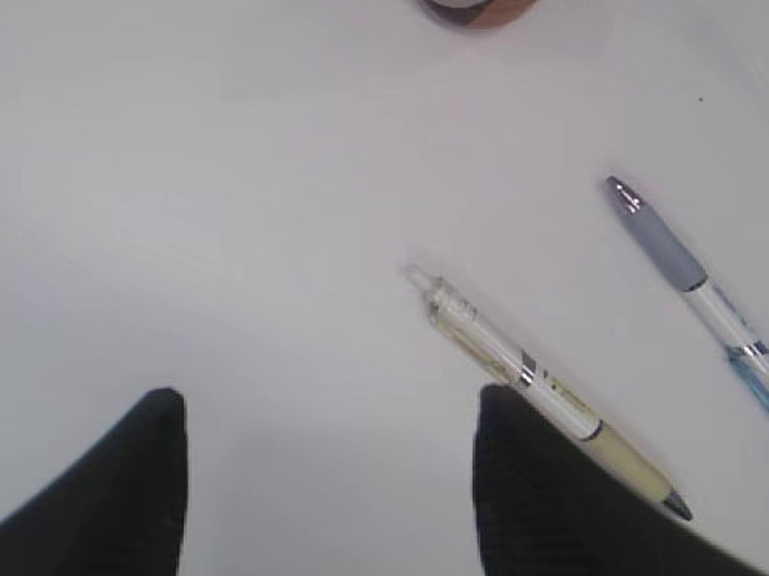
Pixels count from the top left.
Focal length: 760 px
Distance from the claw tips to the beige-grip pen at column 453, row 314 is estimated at 0.174 metres.
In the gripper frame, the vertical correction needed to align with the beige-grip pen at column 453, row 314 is 0.056 metres down.
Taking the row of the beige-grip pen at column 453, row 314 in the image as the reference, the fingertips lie below it.
